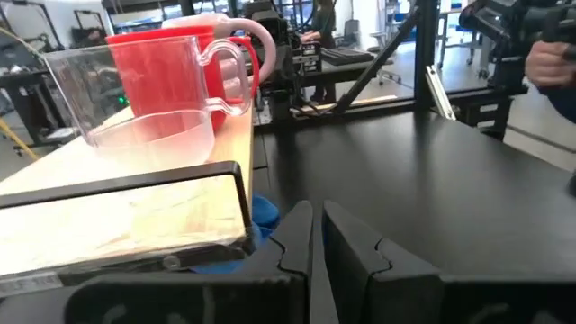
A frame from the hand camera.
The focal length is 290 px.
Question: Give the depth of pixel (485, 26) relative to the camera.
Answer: 759 mm

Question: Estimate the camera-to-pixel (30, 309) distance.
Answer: 303 mm

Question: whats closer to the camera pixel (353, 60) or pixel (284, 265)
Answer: pixel (284, 265)

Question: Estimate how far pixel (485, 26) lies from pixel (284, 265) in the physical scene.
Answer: 949 mm

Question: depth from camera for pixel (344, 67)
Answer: 1127 mm

